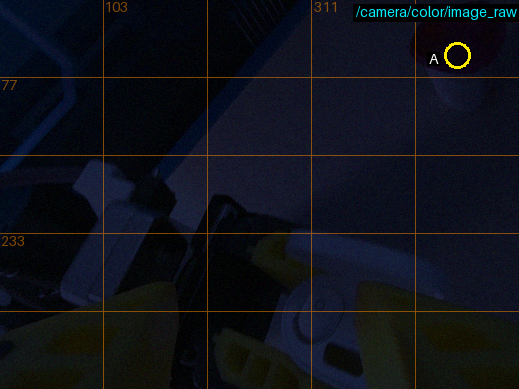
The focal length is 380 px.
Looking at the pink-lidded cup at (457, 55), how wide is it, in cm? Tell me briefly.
The pink-lidded cup at (457, 55) measures 9.4 centimetres across.

